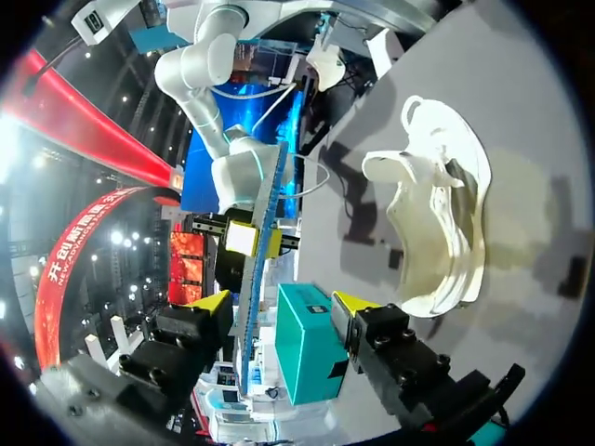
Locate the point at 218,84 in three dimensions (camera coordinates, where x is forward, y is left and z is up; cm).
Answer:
(35.0, 17.0, 32.1)

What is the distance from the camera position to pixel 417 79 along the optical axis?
0.802ft

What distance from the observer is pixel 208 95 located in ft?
1.329

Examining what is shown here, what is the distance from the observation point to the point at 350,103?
2.022 m

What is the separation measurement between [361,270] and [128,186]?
19.476 feet

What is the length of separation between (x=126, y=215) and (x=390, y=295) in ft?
19.847

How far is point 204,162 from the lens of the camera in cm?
217.9

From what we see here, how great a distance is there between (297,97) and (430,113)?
2820 millimetres

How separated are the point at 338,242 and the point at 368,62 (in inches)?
87.25

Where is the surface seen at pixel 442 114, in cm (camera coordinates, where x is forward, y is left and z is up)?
(17.0, -19.6, 14.0)

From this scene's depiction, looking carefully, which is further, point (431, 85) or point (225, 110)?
point (225, 110)

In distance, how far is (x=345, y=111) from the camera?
7.066ft

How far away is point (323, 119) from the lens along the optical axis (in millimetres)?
2924

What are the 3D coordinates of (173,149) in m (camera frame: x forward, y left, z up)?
(5.665, 4.129, 2.568)

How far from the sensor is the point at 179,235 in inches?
228.99

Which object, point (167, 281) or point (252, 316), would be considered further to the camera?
point (167, 281)

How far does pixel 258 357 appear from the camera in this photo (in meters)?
4.533

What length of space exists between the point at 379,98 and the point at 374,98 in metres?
0.029

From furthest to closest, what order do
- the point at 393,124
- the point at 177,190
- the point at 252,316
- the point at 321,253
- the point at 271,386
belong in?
the point at 177,190 > the point at 271,386 > the point at 321,253 > the point at 393,124 > the point at 252,316

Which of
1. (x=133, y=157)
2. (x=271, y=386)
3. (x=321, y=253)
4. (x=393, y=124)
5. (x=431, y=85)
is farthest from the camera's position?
(x=271, y=386)

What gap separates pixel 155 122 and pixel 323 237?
257.06 inches

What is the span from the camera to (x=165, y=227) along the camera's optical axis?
5.750 metres

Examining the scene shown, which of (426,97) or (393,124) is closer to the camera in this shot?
(426,97)
